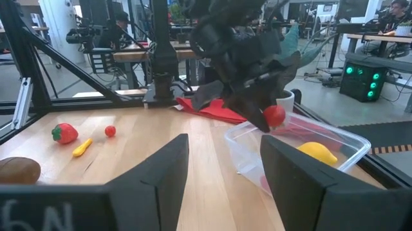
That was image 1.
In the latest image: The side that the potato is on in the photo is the left.
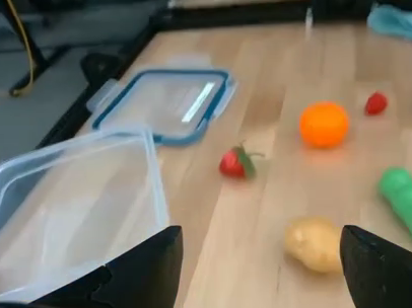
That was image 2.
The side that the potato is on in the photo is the right.
